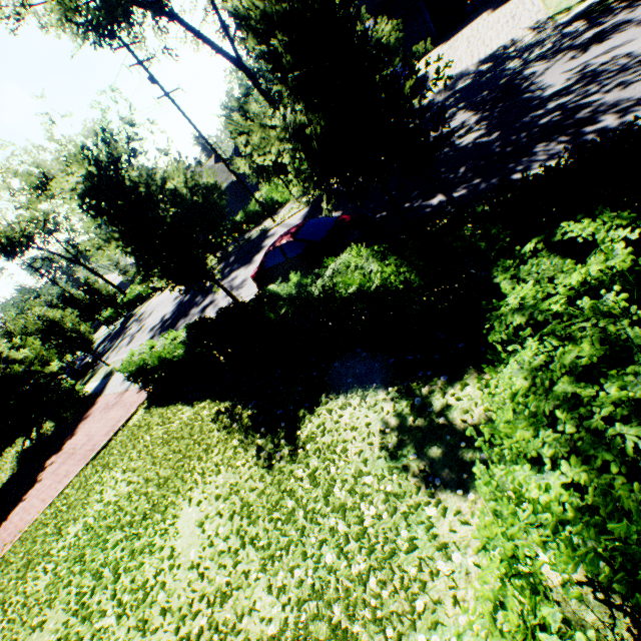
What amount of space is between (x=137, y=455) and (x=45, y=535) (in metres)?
3.07

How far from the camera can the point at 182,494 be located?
6.39 meters

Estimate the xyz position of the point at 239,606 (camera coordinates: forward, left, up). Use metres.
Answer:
(3.92, 0.99, -3.49)

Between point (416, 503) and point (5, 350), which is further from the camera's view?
point (5, 350)

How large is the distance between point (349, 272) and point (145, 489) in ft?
22.1

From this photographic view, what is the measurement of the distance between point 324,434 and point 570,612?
11.4 ft

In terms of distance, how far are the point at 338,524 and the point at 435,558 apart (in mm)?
1212

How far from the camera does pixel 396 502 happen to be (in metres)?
3.63

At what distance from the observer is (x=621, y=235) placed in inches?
104

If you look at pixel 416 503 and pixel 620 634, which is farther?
pixel 416 503

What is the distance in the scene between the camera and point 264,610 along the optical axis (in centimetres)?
370

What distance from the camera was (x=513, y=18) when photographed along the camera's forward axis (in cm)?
1688

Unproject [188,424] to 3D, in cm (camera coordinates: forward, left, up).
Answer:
(890, 366, -288)

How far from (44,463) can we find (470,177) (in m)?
21.6

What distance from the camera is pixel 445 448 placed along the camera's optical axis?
154 inches

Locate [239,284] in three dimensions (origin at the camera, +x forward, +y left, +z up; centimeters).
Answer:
(1697, 427, 188)

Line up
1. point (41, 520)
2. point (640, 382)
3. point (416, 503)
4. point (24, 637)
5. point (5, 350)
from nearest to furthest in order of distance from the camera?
point (640, 382)
point (416, 503)
point (24, 637)
point (41, 520)
point (5, 350)

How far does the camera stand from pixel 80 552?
276 inches

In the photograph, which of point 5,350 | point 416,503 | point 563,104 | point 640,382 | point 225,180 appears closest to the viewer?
point 640,382

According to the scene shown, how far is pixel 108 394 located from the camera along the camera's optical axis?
1902 centimetres

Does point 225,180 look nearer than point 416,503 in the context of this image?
No

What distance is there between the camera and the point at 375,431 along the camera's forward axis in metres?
4.77

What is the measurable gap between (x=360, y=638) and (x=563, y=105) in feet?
38.8
